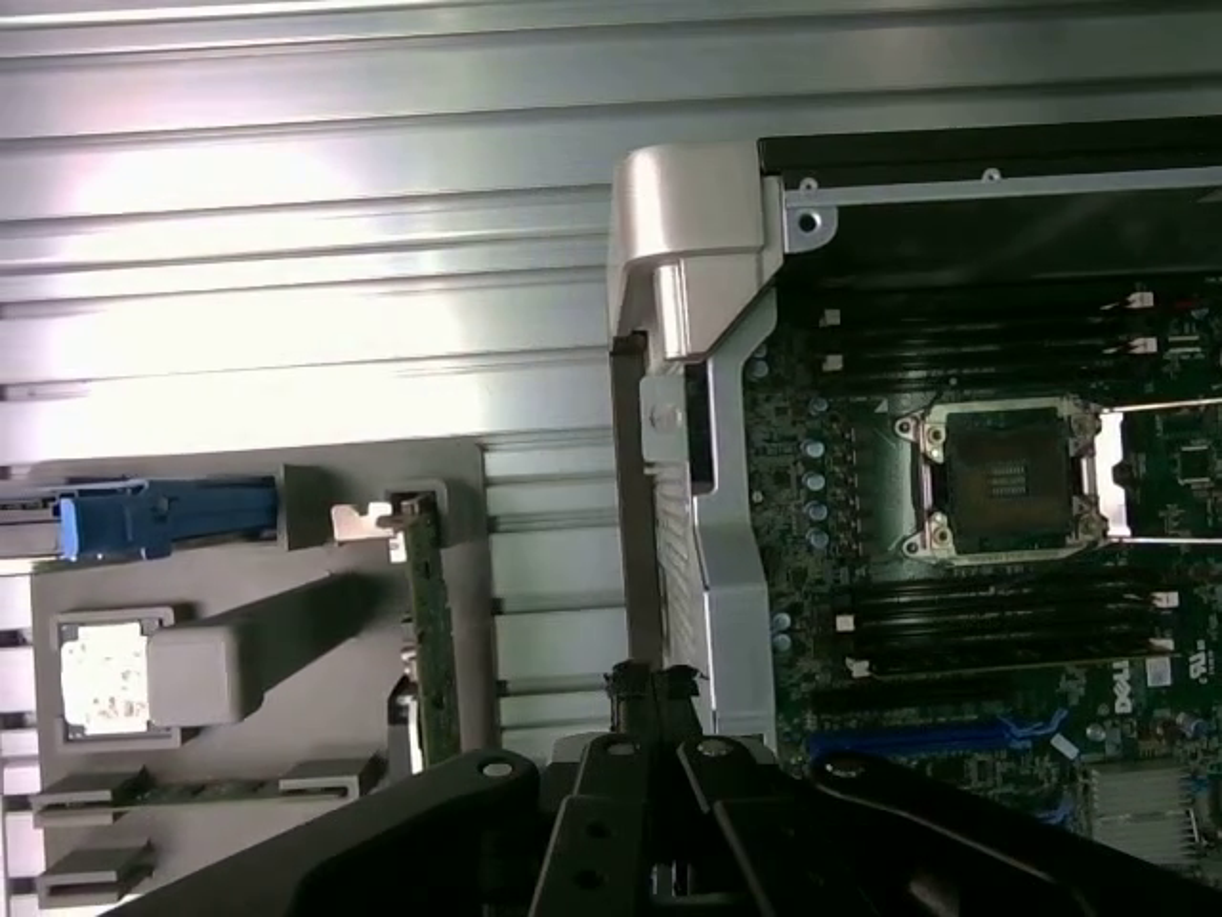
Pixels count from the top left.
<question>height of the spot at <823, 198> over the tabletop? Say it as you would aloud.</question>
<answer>Seventeen centimetres.</answer>
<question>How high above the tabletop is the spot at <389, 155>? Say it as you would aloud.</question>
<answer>Zero centimetres.</answer>
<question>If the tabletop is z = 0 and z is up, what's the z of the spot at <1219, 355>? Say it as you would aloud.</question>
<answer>Two centimetres.</answer>
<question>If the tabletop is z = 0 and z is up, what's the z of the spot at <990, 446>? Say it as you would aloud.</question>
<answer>Two centimetres.</answer>
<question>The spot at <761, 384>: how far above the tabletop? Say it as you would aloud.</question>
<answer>Two centimetres.</answer>
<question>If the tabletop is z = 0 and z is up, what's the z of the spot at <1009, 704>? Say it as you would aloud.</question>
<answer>Two centimetres.</answer>
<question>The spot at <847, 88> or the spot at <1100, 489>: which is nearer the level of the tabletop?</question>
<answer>The spot at <847, 88>.</answer>
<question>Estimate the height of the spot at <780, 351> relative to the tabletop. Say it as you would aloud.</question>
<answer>Two centimetres.</answer>
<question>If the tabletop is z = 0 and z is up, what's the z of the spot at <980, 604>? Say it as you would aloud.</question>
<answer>Two centimetres.</answer>
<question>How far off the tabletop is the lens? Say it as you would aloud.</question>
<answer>Thirty-six centimetres.</answer>
